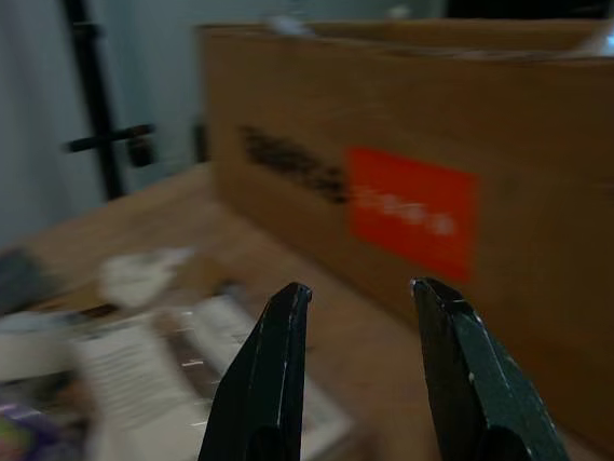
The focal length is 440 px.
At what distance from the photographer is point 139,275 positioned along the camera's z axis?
34.8cm

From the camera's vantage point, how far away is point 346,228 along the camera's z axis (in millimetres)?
322

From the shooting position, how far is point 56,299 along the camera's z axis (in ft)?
1.08

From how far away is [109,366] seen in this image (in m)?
0.24

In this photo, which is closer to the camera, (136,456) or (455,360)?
(455,360)

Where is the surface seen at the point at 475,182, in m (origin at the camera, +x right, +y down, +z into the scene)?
(0.087, -0.025, 0.224)

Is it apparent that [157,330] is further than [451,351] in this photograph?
Yes

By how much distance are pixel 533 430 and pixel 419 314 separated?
4.3 cm

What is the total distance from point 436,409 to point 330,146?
0.24 metres

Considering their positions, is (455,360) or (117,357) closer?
(455,360)

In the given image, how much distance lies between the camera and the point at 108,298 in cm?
33.0

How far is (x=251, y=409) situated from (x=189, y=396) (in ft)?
0.59

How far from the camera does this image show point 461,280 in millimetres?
251

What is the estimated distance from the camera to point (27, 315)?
0.25 metres

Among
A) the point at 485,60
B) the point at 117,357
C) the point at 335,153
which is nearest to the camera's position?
the point at 485,60

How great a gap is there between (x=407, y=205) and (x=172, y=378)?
0.17 m

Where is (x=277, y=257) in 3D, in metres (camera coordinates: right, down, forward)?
(-0.026, 0.024, 0.398)

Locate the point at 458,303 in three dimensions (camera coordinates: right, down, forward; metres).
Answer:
(0.030, 0.015, 0.088)

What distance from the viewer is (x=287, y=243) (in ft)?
1.31

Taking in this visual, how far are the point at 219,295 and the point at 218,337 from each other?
51 mm

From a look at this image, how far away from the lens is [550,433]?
0.203 feet

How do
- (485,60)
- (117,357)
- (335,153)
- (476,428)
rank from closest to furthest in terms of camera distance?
(476,428) < (485,60) < (117,357) < (335,153)
